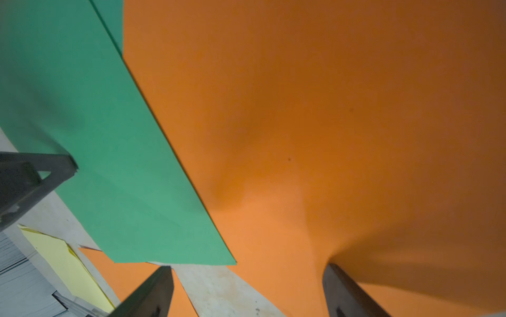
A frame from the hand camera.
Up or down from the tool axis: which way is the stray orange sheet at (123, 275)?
Move down.
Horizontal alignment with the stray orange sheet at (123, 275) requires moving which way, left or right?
The stray orange sheet at (123, 275)? left.
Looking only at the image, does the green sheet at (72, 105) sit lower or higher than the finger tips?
The green sheet at (72, 105) is higher in the image.
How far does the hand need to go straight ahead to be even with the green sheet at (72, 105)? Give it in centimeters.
5.9 cm ahead.
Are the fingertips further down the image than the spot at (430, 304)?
No.
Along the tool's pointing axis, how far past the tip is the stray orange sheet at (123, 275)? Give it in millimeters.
83 mm forward.
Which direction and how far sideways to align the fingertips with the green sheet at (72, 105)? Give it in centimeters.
About 11.9 cm left, I think.
